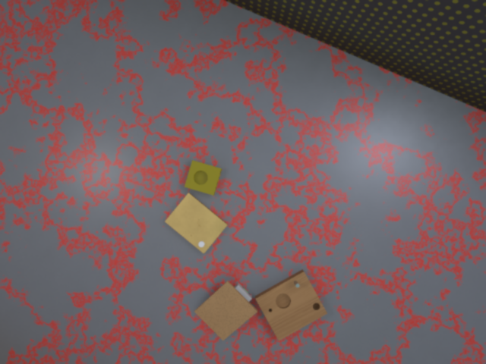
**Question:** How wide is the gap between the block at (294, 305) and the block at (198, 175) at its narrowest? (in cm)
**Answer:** ~27.7 centimetres

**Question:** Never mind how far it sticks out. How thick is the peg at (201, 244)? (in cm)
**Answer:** ~1.5 centimetres

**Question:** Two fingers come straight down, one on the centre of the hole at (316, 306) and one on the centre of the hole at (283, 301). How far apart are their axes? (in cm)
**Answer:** ~8.4 centimetres

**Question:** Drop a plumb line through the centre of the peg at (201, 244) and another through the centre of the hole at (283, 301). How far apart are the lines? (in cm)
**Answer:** ~25.0 centimetres

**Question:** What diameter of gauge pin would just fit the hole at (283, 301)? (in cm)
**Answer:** ~3.8 centimetres

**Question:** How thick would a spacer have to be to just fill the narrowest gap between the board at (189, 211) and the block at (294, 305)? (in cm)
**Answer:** ~17.0 centimetres

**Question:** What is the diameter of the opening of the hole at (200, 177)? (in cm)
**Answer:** ~3.6 centimetres

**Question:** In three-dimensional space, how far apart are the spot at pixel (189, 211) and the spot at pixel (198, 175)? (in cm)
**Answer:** ~9.6 centimetres

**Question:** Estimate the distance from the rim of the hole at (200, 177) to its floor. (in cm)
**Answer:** ~1.2 centimetres

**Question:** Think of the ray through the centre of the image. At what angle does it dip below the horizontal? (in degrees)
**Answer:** ~89°

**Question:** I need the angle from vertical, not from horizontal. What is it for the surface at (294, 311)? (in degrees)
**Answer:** ~90°

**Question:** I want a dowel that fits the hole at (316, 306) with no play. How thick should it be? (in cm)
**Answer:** ~1.8 centimetres

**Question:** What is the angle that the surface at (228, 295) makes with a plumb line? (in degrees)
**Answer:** ~74°

